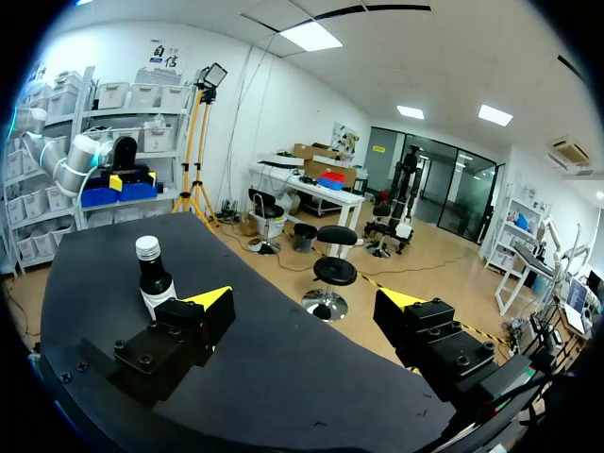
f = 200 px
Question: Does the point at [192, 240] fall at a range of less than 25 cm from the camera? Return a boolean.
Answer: false

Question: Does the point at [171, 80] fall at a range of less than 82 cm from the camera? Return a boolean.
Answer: false

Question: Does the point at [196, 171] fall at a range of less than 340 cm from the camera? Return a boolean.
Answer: true

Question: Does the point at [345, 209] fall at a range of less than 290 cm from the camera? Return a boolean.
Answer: true

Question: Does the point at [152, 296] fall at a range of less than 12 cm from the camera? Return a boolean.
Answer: false

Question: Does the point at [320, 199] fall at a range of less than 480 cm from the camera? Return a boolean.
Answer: true

